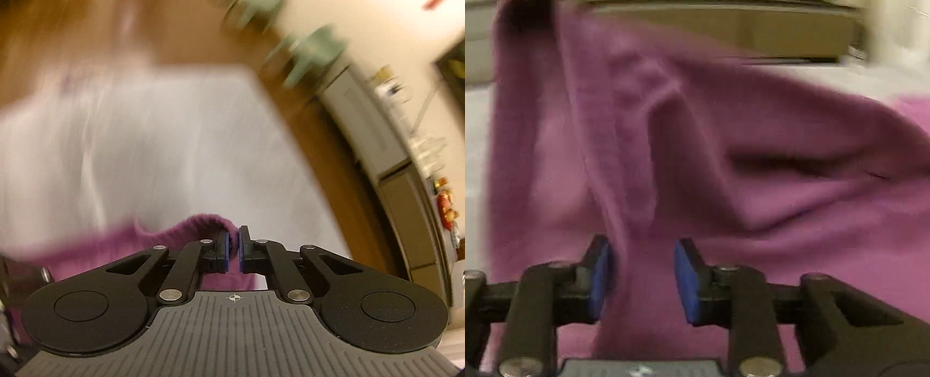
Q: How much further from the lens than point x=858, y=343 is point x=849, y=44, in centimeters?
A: About 152.2 cm.
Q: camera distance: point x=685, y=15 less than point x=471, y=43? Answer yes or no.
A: No.
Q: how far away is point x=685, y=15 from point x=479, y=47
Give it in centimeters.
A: About 68.4 cm.
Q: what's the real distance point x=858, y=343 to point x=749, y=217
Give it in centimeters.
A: About 15.2 cm.
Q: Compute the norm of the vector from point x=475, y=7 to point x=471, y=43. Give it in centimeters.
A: About 11.7 cm.
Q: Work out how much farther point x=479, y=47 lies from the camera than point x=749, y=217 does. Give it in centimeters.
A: About 87.1 cm.
